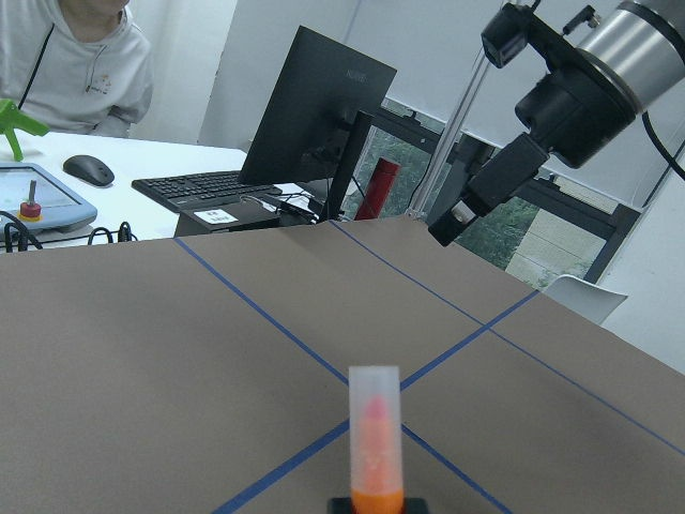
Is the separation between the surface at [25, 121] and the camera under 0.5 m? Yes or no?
no
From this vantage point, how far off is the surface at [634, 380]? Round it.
95 cm
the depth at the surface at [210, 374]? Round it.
52 cm
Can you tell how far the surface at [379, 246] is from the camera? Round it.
108 cm
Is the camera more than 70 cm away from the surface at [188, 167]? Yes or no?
yes
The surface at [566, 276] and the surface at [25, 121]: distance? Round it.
175 cm
